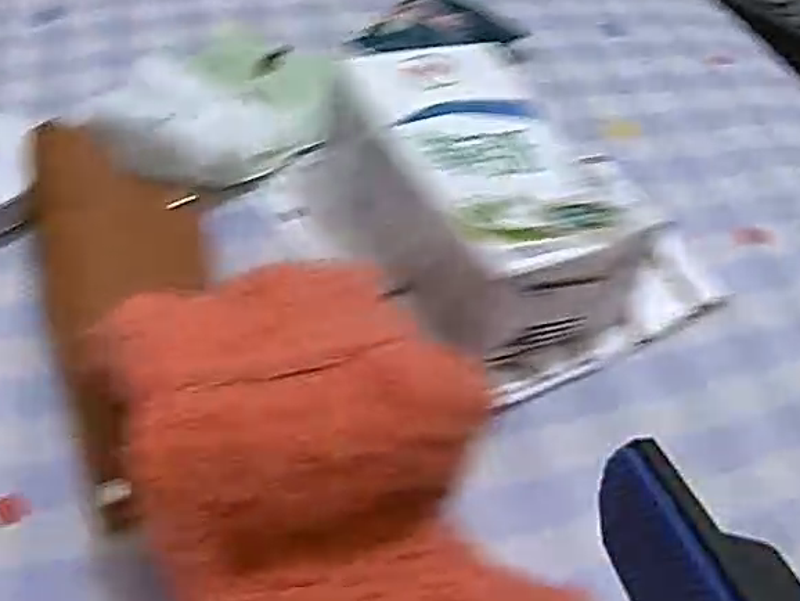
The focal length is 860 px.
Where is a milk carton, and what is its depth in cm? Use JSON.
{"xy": [521, 243], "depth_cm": 22.0}
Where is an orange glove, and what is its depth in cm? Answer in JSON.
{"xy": [298, 436], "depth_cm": 17.7}
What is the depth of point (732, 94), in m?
0.362
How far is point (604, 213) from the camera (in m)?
0.239
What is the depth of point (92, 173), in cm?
27.4
